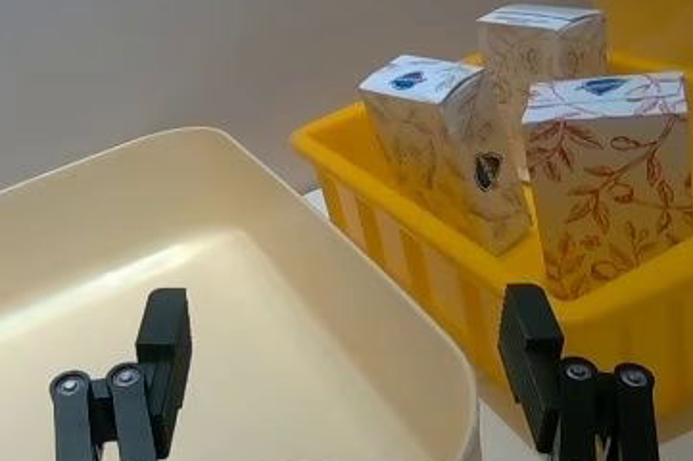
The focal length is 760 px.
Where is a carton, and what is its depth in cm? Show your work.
Position in the image: (605, 137)
Edge pixels: (532, 193), (689, 177)
Size in pixels = sqrt((689 - 532)^2 + (193 - 177)^2) = 158 px
Actual size ≈ 5.9 cm
Distance from the camera = focal length * actual size / size in pixels = 760 * 5.9 / 158 = 28.4 cm
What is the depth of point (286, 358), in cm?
36.6
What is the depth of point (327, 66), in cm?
51.2
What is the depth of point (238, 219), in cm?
47.4
